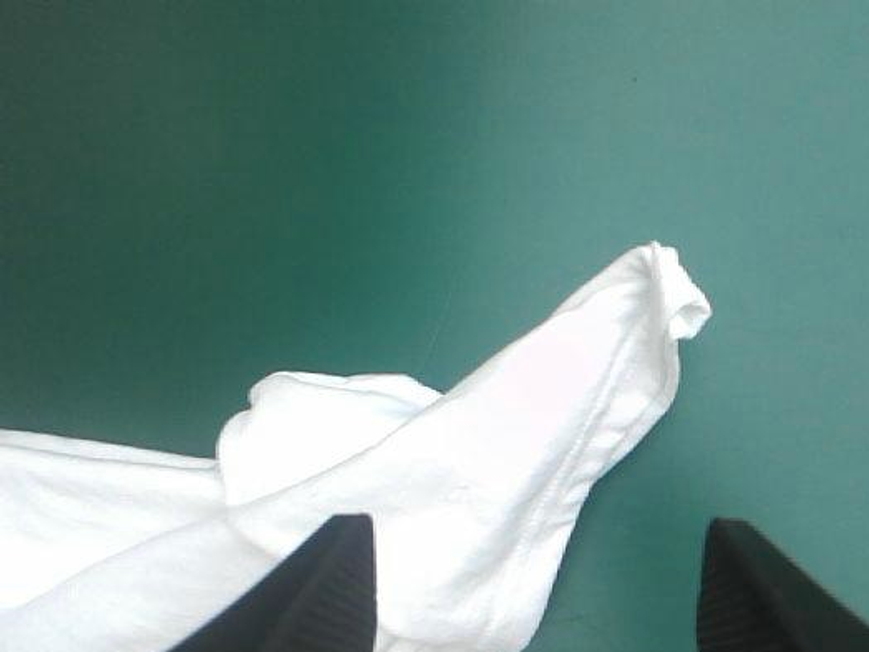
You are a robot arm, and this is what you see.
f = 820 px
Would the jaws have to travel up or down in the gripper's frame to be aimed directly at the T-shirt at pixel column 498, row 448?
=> down
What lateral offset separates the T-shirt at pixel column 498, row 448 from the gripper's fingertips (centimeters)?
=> 1.3 centimetres left
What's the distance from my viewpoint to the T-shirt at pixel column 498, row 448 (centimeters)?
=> 30.6 centimetres
